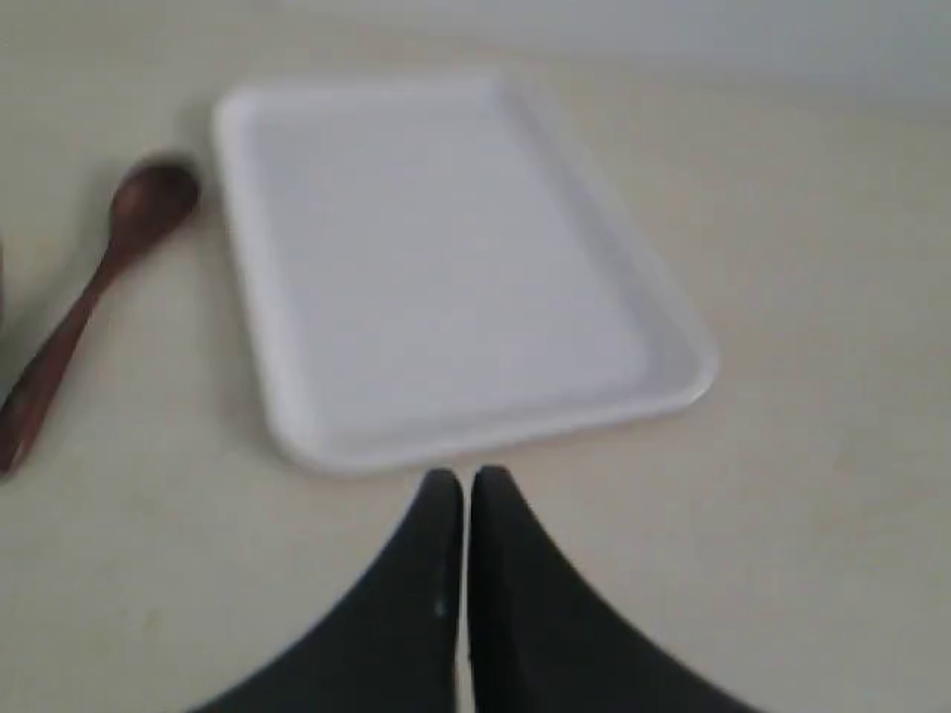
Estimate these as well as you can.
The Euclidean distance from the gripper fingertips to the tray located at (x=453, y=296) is 228 millimetres.
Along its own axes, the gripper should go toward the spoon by 146 millimetres to the left and 8 millimetres up.
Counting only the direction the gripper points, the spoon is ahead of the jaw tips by 252 millimetres.
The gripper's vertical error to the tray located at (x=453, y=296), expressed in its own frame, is 35 millimetres down.
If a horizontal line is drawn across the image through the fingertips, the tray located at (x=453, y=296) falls above it.
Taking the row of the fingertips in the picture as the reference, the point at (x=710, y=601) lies below it.
